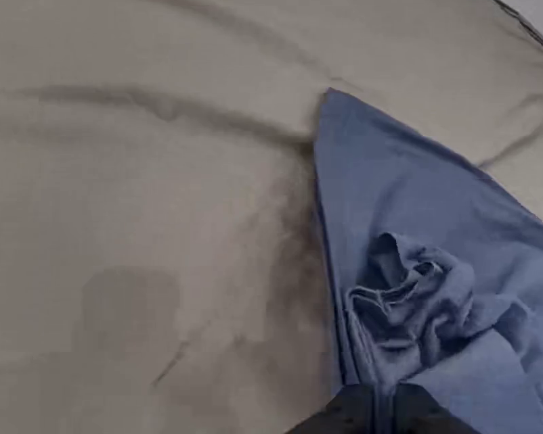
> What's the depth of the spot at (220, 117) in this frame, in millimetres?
It's 276 mm away.
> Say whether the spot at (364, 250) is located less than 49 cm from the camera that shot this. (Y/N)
Y
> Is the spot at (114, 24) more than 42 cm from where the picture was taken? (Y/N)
N
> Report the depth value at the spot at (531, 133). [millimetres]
Its depth is about 482 mm.
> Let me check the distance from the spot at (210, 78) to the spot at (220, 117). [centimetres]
approx 4.1 cm
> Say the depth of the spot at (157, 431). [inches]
Its depth is about 6.5 in.
